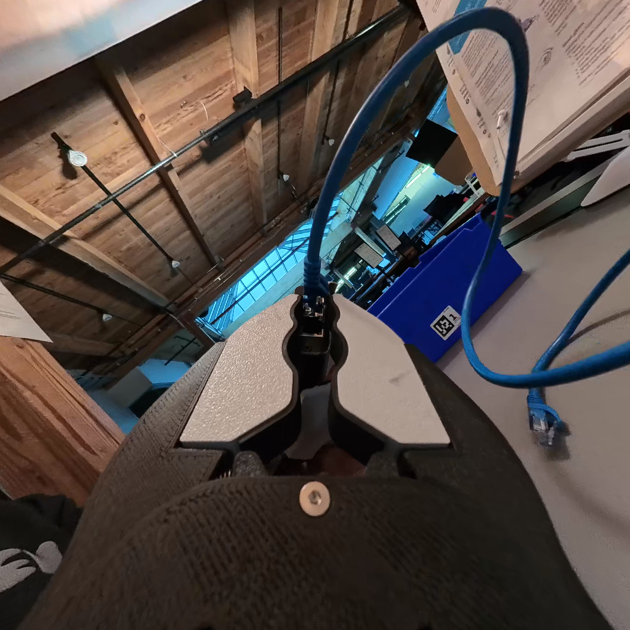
Question: In three-dimensional space, how far apart are the blue bin seen at (443, 289) and the grey tabletop seen at (562, 306)? In millimetres, please. Number only.
Answer: 130

Question: Between the spot at pixel (72, 331) and the grey tabletop seen at (562, 306), which is at greater depth?
Answer: spot at pixel (72, 331)

Question: Check whether the spot at pixel (11, 114) lies at a greater depth than the blue bin seen at (443, 289).
Answer: Yes

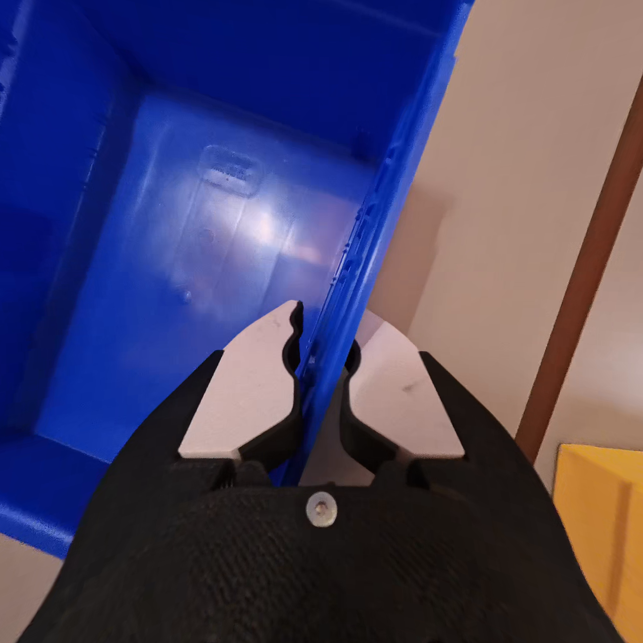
Question: In three-dimensional space, how far apart are the spot at pixel (111, 85) and the empty blue bin seen at (215, 243)? In millimetres, please. Number only.
Answer: 120

